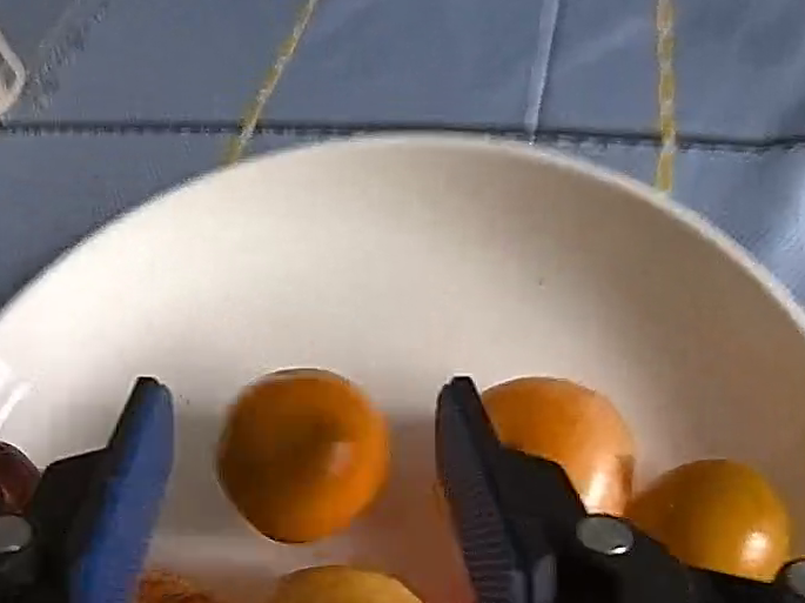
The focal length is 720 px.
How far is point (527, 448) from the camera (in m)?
0.134
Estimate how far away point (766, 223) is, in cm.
19.0
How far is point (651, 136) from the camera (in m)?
0.224
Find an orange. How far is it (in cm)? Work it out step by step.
Pixel: (304, 454)
Edge pixels: (245, 388), (358, 518)
Span in the image = sqrt((358 - 245)**2 + (518 - 388)**2) = 172 px
True span ~ 3.9 cm
Depth = focal length * true span / span in the image = 720 * 3.9 / 172 = 16.3 cm
